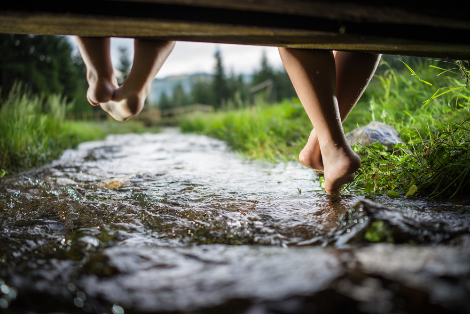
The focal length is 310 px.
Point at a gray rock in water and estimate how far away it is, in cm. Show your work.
Pixel: (374, 135)
Edges: (346, 134), (399, 136)
Span in pixels = √((399 − 346)² + (136 − 134)²) = 53 px
Real span ≈ 20.0 cm
Depth = focal length × real span ÷ span in pixels = 310 × 20.0 ÷ 53 = 117.0 cm
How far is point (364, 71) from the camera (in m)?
0.911
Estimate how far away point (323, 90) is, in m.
0.826
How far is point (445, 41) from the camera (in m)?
0.722
